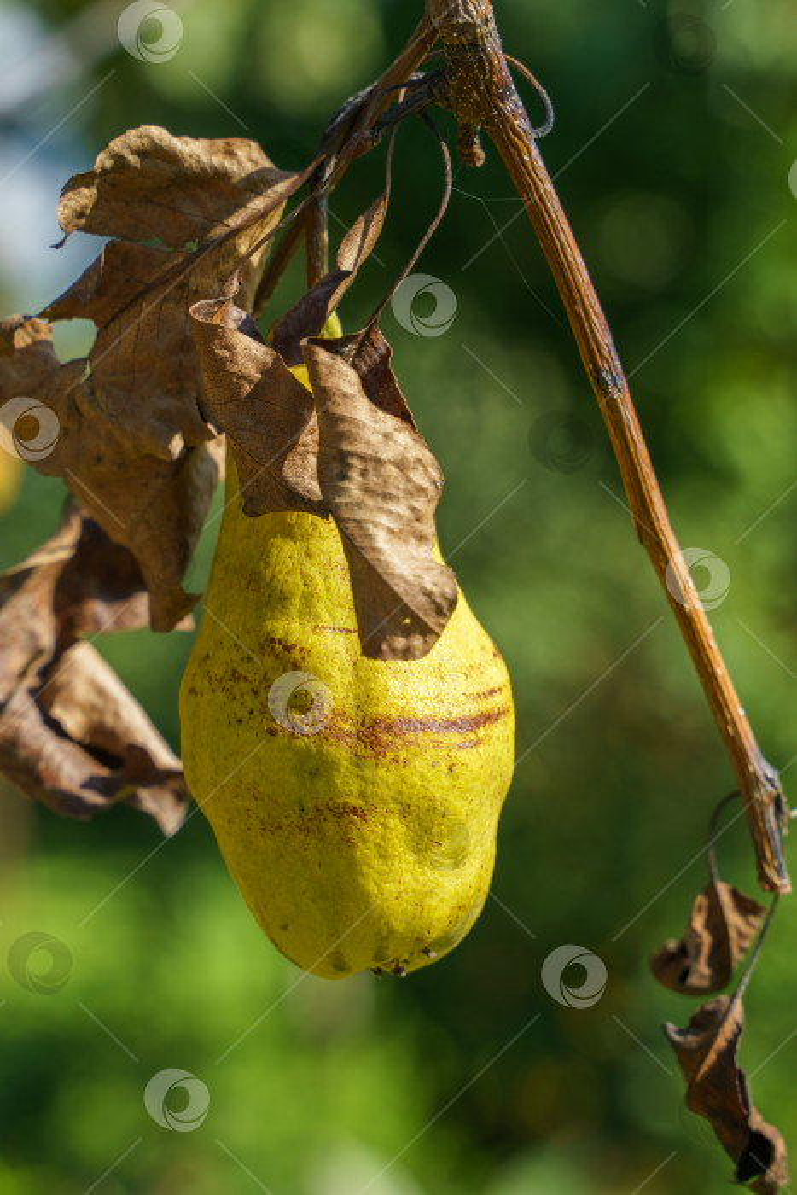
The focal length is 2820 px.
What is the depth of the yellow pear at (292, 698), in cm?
53.7
